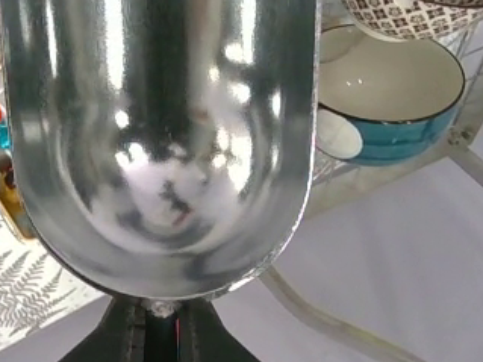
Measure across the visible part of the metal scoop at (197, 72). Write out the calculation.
True span ≈ 5.7 cm
Edges: (6, 72), (312, 72)
Apparent span = 312 - 6 = 306 px
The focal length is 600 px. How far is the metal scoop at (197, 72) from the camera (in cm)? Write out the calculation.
Depth = focal length * true span / apparent span = 600 * 5.7 / 306 = 11.2 cm
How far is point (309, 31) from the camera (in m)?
0.110
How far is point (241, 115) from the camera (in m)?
0.116
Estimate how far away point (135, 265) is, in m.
0.118
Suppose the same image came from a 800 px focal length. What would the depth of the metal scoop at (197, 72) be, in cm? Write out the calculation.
Depth = focal length * true span / apparent span = 800 * 5.7 / 306 = 14.9 cm
